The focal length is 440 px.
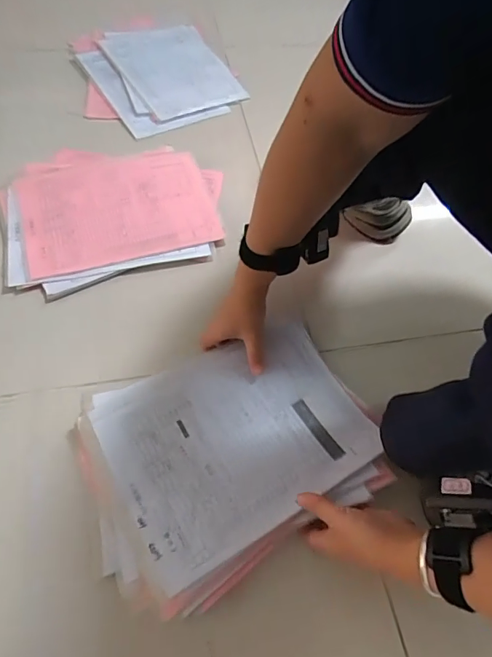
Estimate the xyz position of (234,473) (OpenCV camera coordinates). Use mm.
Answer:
(-13, 170, 514)

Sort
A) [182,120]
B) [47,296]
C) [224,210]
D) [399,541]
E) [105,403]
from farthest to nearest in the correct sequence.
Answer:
[182,120] > [224,210] > [47,296] > [105,403] > [399,541]

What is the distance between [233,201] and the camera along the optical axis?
0.756 metres

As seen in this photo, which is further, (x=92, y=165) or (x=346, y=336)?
(x=92, y=165)

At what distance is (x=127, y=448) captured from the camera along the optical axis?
1.705ft

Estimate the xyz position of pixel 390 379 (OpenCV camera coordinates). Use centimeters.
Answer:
(20.3, 7.1, 61.5)

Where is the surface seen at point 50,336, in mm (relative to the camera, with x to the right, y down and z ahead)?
(-286, 12, 642)

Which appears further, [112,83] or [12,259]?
[112,83]

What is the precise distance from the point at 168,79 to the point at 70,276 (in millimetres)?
545

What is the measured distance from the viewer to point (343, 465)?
0.508 m

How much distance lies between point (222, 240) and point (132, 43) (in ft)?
2.008

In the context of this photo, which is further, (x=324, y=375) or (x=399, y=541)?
(x=324, y=375)

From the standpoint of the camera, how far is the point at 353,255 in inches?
28.81

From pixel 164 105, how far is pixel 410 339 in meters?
0.660

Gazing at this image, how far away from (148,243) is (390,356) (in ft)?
1.348

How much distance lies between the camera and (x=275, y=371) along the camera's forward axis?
0.577 metres

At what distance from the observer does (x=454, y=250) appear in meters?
0.737

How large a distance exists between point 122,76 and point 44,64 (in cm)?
17.4

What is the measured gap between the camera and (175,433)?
0.536 m

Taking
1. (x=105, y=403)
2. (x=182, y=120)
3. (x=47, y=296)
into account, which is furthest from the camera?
(x=182, y=120)

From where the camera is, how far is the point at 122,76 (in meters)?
0.916

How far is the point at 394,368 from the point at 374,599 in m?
0.298

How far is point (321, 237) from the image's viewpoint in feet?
1.614
